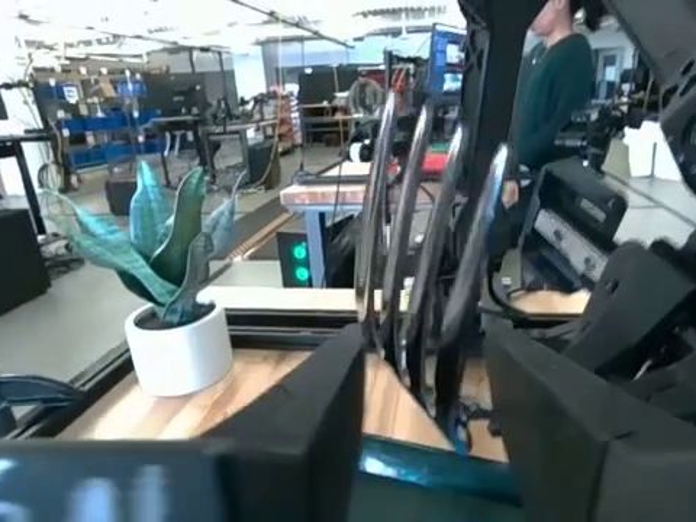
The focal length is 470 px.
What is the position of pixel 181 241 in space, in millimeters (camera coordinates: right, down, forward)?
(-152, -18, 450)

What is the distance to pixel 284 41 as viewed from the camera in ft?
15.618

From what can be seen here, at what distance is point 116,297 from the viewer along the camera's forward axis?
315.1 centimetres

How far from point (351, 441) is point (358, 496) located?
0.975 ft

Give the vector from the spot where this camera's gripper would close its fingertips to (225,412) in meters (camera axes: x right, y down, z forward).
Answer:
(-0.136, 0.125, 0.352)

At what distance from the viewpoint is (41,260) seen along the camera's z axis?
3282 millimetres

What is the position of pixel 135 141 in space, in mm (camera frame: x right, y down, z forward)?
(-2126, -1204, 4927)

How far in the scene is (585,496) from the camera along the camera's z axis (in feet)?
0.203

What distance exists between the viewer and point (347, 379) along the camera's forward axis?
0.077m

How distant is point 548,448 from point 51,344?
3019 mm

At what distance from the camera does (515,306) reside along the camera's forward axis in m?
0.562

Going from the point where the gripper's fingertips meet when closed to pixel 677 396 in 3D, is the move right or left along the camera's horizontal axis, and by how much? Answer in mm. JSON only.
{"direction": "right", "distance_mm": 80}

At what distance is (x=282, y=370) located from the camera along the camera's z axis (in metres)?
0.522

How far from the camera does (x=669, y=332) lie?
0.147 meters

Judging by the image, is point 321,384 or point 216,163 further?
point 216,163

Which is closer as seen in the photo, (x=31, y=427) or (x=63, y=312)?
(x=31, y=427)

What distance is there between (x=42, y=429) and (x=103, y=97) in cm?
507.6

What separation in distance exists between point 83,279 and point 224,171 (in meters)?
2.106

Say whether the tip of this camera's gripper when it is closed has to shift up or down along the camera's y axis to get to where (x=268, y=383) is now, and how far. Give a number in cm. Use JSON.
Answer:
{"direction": "down", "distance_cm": 10.8}

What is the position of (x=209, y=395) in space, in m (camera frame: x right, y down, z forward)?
(-0.139, 0.136, 0.489)

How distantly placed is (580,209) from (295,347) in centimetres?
41.4

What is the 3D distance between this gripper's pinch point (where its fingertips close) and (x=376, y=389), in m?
0.380

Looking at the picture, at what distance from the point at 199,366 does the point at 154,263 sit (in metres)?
0.118

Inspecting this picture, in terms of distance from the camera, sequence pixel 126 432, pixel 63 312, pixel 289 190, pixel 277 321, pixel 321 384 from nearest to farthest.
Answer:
1. pixel 321 384
2. pixel 126 432
3. pixel 277 321
4. pixel 289 190
5. pixel 63 312

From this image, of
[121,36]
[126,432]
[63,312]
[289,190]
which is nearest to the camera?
[126,432]

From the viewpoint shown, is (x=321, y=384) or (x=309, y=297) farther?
(x=309, y=297)

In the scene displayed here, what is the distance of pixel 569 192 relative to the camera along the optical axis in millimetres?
204
